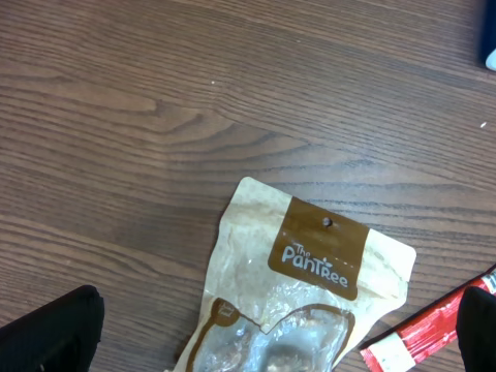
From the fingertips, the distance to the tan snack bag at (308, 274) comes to 156 mm.
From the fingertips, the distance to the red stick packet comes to 224 mm.
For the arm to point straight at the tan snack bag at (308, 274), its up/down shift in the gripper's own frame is 94 mm down.
